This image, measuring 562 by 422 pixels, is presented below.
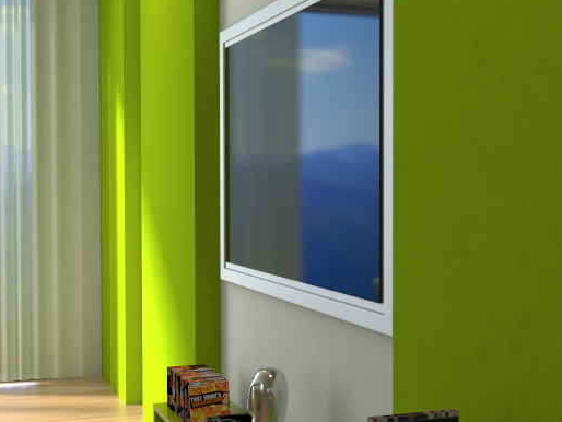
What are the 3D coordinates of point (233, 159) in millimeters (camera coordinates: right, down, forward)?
(-171, -188, 3516)

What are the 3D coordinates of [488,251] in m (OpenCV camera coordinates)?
(0.37, 0.07, 1.71)

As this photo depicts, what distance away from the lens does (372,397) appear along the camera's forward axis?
2448 mm

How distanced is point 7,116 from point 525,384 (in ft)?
15.6

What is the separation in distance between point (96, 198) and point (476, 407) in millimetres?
4660

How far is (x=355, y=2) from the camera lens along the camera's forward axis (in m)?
2.44

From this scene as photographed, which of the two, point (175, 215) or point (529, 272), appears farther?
point (175, 215)

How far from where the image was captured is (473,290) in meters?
1.76

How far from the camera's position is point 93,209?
242 inches

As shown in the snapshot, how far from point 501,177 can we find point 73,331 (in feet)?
15.4

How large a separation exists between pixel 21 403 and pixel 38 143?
1547mm

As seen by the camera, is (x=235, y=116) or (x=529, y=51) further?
(x=235, y=116)

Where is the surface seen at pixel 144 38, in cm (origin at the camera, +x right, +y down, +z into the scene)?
(-65, -83, 470)

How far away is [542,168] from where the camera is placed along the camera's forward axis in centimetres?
155

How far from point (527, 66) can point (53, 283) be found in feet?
15.6

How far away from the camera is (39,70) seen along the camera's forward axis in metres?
5.88

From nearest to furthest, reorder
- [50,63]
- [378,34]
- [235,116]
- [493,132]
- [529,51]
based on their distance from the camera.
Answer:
[529,51] < [493,132] < [378,34] < [235,116] < [50,63]

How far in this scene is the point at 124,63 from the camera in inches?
208

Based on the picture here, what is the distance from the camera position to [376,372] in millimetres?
2420

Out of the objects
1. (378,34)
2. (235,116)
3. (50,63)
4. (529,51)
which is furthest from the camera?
(50,63)

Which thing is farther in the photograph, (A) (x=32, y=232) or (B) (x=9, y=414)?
(A) (x=32, y=232)

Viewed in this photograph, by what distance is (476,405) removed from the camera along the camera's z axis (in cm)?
176

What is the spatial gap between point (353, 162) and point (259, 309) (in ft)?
3.37
